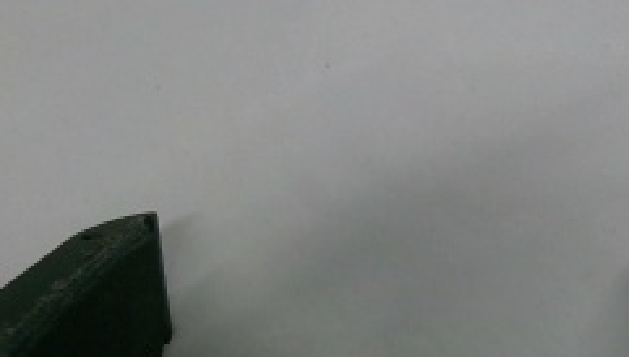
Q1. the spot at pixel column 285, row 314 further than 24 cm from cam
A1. no

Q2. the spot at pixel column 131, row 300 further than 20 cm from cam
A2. no

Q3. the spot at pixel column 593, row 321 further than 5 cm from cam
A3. yes

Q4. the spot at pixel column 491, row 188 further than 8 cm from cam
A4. yes

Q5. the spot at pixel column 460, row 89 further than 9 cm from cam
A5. yes

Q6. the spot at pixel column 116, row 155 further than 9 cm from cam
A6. yes

